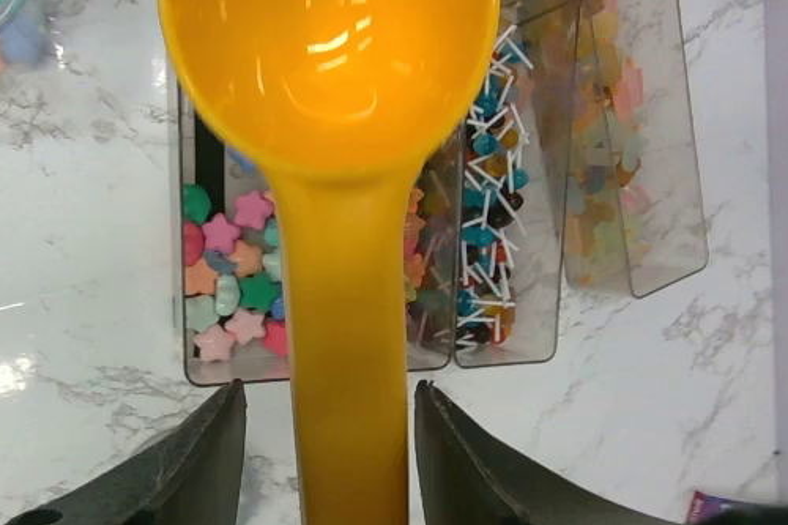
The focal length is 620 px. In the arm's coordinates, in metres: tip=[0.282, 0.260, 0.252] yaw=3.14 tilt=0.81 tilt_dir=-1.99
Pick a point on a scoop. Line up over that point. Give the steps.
Scoop: pixel (328, 54)
Spot straight below the gripper: (329, 402)
Gap right in the image ≈ -0.007 m
Gap up in the image ≈ 0.074 m
Image right, in the arm's axes = (cos(yaw), sin(yaw)) = (cos(3.14), sin(3.14)) = (-1.000, 0.002)
Image up, in the arm's axes = (-sin(yaw), cos(yaw)) = (-0.002, -1.000)
Move = gap right × image right + gap up × image up = -0.007 × (-1.000, 0.002) + 0.074 × (-0.002, -1.000) = (0.007, -0.074) m
New position = tip + move = (0.282, 0.260) + (0.007, -0.074) = (0.289, 0.186) m
Length of the move = √(0.007² + (-0.074)²) = 0.074 m
Lined up before the move (within 0.02 m)? 0.074 ≥ 0.02, so no
